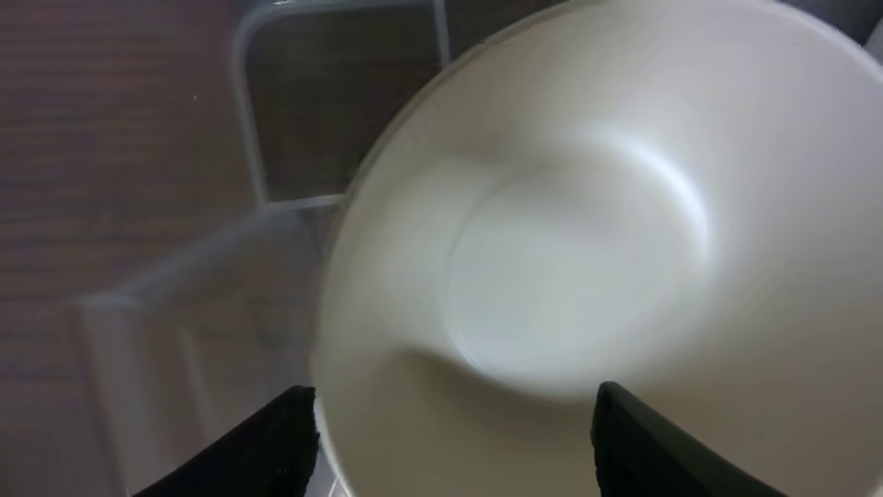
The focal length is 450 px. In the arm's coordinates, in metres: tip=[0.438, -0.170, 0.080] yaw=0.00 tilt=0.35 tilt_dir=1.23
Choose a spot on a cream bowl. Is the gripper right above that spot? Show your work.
Cream bowl: pixel (580, 262)
Spot straight below the gripper: (416, 305)
Gap right in the image ≈ 0.061 m
Gap up in the image ≈ 0.019 m
Image right, in the arm's axes = (cos(yaw), sin(yaw)) = (cos(0.00), sin(0.00)) = (1.000, 0.000)
Image up, in the arm's axes = (-sin(yaw), cos(yaw)) = (0.000, 1.000)
Move = gap right * image right + gap up * image up = 0.061 * (1.000, 0.000) + 0.019 * (0.000, 1.000) = (0.061, 0.019) m
New position = tip + move = (0.438, -0.170) + (0.061, 0.019) = (0.499, -0.151) m
Length of the move = sqrt(0.061^2 + 0.019^2) = 0.064 m
Lined up (within 0.02 m)? 0.064 >= 0.02, so no
